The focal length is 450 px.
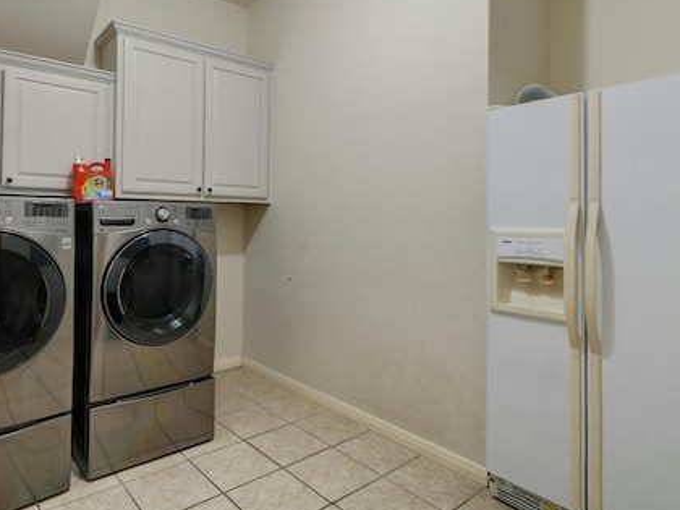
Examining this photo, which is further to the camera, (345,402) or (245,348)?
(245,348)

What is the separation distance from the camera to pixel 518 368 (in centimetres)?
186

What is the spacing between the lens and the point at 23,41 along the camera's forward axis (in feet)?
7.00

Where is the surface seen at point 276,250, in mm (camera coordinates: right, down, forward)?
(-462, -43, 3102)

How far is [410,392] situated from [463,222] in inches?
35.5

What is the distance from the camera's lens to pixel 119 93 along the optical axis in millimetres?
2250

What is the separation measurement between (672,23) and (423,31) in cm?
101

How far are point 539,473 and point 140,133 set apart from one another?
242 centimetres

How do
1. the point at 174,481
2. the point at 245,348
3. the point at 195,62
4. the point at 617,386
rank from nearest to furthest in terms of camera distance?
the point at 617,386 → the point at 174,481 → the point at 195,62 → the point at 245,348

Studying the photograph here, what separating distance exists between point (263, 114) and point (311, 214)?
80cm

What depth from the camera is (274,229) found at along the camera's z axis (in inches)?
122

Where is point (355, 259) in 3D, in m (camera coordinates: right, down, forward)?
(0.07, 0.02, 2.58)

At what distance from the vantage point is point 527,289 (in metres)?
1.88

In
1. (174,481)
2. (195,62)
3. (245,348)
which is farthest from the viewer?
(245,348)

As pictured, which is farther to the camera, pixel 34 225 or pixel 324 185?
pixel 324 185

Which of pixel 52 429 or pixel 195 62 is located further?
pixel 195 62

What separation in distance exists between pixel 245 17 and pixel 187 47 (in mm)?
954

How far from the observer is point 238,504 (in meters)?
1.84

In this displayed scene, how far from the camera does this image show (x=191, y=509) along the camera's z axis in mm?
1782

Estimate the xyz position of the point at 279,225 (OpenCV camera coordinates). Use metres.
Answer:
(-0.43, -0.21, 3.06)

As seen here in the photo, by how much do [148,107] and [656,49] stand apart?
2474 mm

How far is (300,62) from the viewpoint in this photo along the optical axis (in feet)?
9.28

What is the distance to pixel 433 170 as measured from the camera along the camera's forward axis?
219 centimetres
